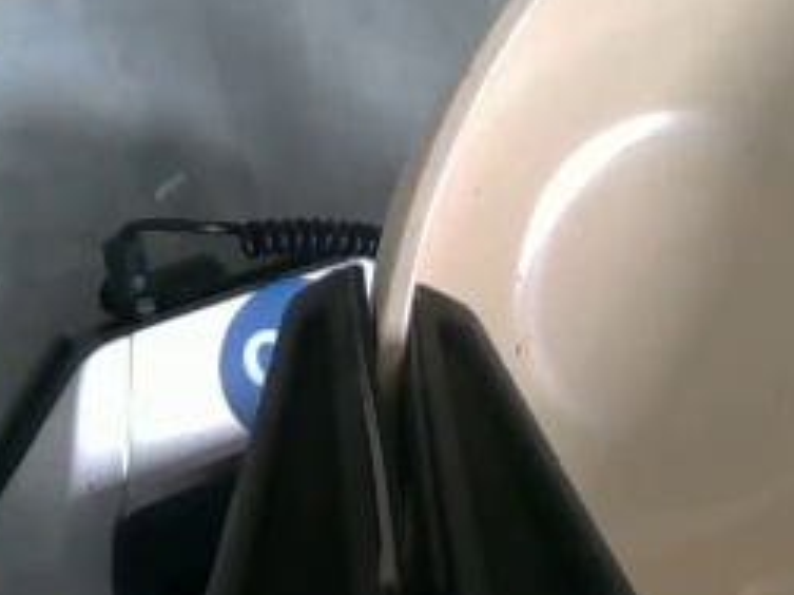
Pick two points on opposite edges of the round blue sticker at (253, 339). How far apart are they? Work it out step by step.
Real size ≈ 7.6 cm
Opposite edges: (227, 405), (275, 284)
Apparent size = √((275 − 227)² + (405 − 284)²) = 130 px
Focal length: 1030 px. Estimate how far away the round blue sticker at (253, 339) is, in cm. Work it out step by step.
Distance from the camera = focal length × real size ÷ apparent size = 1030 × 7.6 ÷ 130 = 60.2 cm
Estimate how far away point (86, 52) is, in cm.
76.7
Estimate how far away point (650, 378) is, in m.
0.168
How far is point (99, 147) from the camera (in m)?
0.781
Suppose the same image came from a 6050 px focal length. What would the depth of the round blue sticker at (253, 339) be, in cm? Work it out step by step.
Distance from the camera = focal length × real size ÷ apparent size = 6050 × 7.6 ÷ 130 = 353.7 cm
